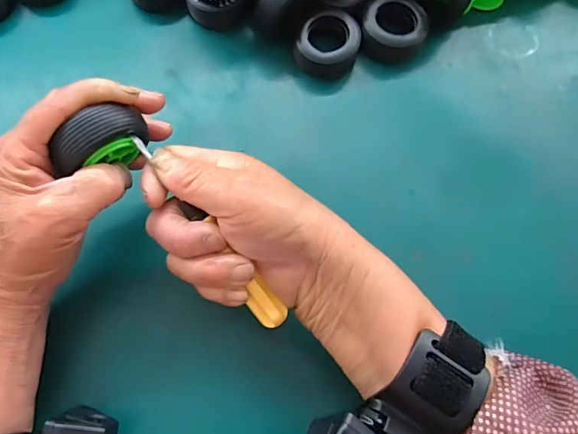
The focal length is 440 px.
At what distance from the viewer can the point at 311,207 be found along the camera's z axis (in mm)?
214

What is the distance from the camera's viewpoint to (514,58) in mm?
349

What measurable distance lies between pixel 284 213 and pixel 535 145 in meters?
0.227

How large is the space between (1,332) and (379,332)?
7.30 inches

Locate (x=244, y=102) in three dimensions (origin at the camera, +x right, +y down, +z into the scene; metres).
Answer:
(-0.034, -0.086, 0.323)

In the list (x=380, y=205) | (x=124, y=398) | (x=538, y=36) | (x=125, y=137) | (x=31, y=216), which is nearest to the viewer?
(x=31, y=216)

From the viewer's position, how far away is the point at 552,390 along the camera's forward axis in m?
0.213

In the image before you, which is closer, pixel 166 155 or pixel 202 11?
pixel 166 155

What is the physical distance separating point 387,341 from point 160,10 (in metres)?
0.301

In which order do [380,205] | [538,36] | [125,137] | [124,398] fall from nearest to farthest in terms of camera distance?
[125,137] < [124,398] < [380,205] < [538,36]

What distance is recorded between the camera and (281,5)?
11.83 inches

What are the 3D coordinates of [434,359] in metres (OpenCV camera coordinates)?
(0.065, 0.063, 0.203)

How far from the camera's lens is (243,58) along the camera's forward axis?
1.105ft

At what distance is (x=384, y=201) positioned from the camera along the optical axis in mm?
305

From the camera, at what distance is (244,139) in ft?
1.033

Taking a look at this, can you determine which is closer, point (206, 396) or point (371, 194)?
point (206, 396)

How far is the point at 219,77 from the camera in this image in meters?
0.330

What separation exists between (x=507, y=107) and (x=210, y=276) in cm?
26.0

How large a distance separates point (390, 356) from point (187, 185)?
4.96 inches

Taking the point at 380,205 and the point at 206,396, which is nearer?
the point at 206,396

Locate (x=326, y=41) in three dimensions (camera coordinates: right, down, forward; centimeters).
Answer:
(2.7, -12.9, 31.9)

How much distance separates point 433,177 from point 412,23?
0.118 metres

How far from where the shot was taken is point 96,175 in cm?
20.6
